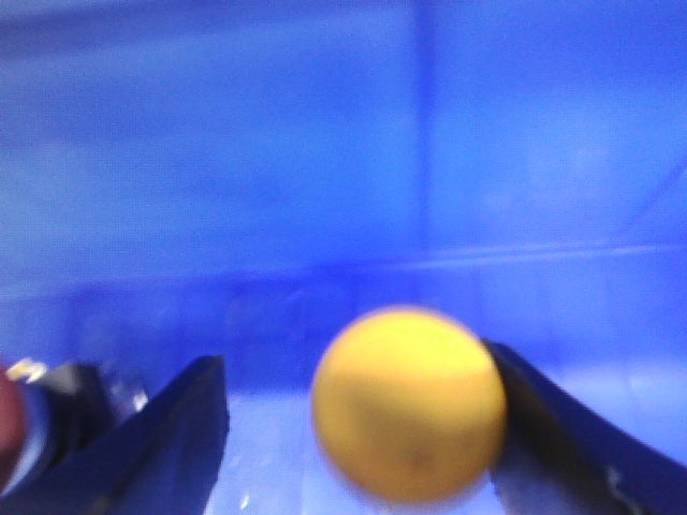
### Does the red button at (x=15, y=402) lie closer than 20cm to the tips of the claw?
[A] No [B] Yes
B

